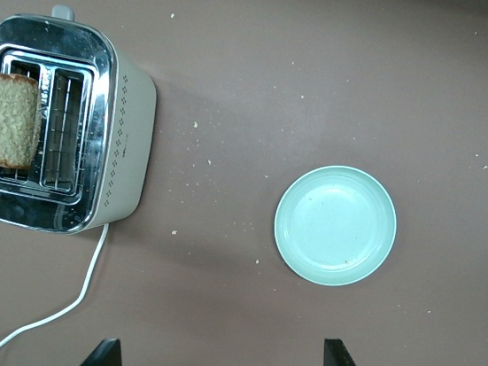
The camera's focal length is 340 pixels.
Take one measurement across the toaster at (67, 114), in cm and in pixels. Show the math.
Real span ≈ 24.2 cm
Opposite edges: (57, 233), (76, 23)
Span in pixels = √((76 - 57)² + (233 - 23)²) = 211 px
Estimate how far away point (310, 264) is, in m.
0.580
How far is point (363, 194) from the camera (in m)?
0.565
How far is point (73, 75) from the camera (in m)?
0.399
